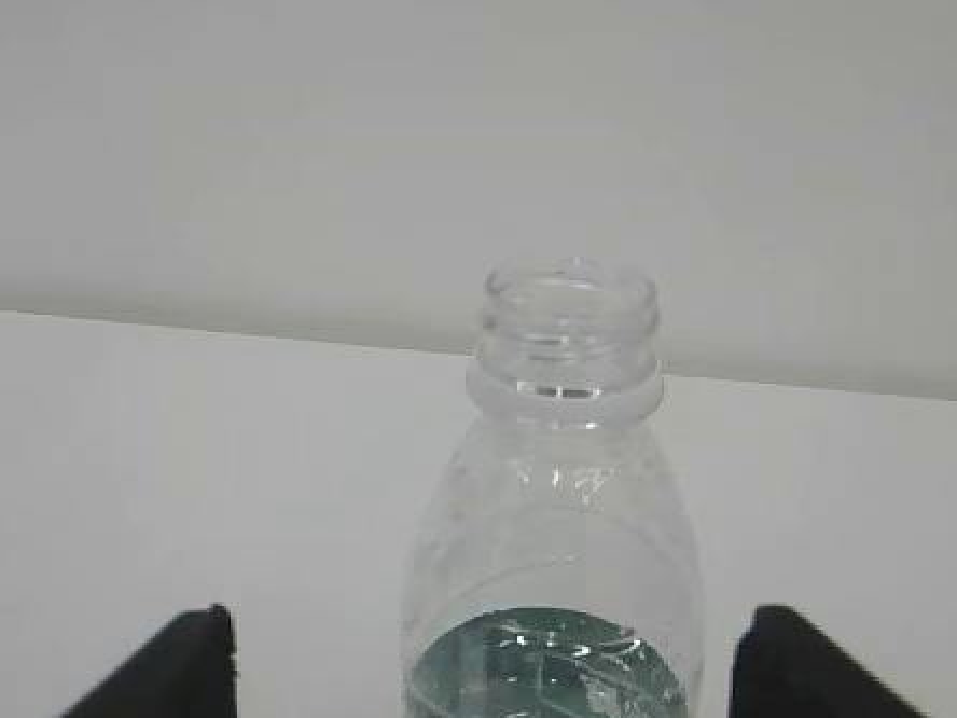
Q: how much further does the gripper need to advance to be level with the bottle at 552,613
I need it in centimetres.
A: about 5.1 centimetres
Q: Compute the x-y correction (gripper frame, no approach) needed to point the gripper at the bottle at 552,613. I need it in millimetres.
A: 14 millimetres right, 30 millimetres down
